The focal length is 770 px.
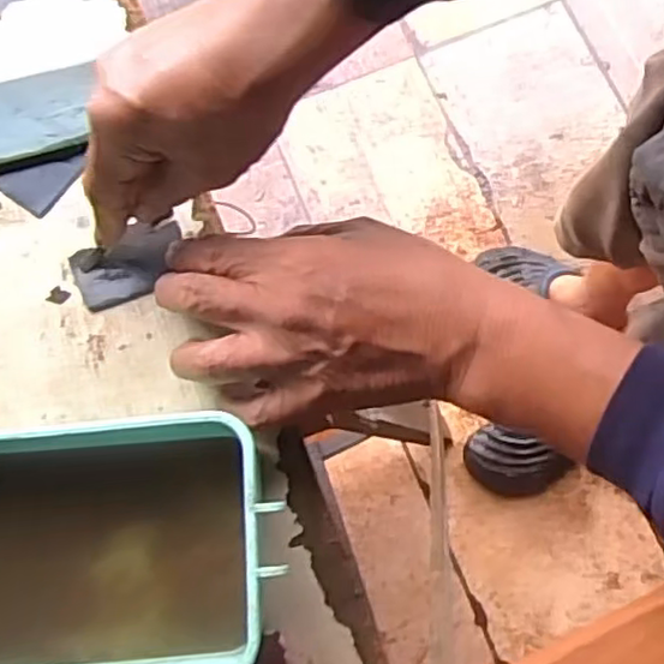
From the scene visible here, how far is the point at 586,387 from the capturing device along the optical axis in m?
0.324

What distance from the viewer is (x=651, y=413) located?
0.311m

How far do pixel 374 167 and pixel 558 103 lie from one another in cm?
36.3

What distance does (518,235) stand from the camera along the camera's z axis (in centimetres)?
133.1

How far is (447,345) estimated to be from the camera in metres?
0.345

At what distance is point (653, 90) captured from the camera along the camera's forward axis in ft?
1.908

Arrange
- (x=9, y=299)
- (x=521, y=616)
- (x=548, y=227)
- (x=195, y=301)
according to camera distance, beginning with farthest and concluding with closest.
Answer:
(x=548, y=227) → (x=521, y=616) → (x=9, y=299) → (x=195, y=301)

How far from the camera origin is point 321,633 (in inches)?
14.97

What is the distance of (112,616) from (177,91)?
245 millimetres

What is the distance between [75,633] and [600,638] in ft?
0.796

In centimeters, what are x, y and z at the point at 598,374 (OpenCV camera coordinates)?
(11.4, 1.8, 32.3)

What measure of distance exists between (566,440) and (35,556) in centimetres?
25.7

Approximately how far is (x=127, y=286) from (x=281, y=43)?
0.172m

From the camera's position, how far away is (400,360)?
356 millimetres

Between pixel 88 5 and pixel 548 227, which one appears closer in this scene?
pixel 88 5

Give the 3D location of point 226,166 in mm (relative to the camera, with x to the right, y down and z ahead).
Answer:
(-49, -77, 358)

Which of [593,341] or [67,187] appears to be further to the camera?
[67,187]

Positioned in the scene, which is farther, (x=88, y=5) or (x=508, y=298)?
(x=88, y=5)

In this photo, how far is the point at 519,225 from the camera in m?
1.336

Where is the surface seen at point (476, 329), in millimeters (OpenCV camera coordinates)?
(65, -1, 342)

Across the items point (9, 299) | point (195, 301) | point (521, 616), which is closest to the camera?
point (195, 301)

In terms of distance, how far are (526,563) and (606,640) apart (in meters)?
0.931

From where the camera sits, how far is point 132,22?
47.5cm
